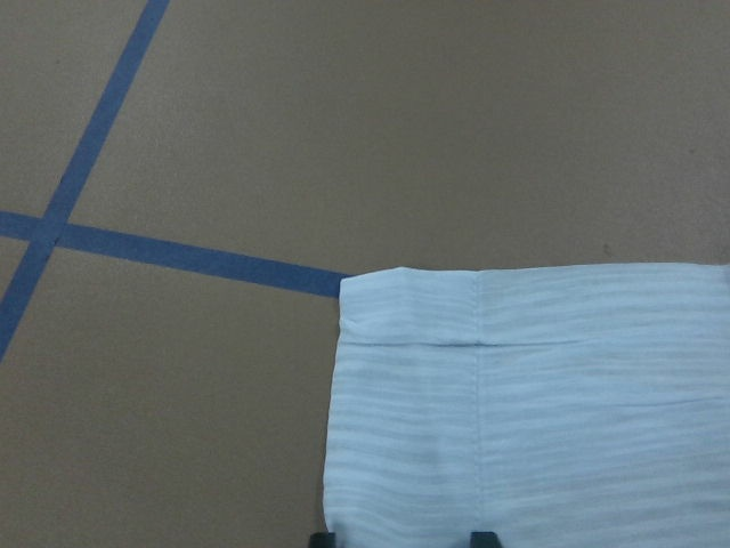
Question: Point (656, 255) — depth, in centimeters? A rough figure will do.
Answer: Approximately 19 centimeters.

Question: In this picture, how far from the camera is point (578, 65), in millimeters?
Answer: Roughly 229 millimeters.

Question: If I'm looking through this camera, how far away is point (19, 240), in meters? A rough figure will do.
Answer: Around 0.20 meters.

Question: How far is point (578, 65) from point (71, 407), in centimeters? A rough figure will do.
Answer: It comes to 24 centimeters.

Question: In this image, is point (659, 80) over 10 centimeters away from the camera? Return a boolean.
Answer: true

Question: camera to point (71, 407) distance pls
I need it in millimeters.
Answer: The depth is 177 millimeters.

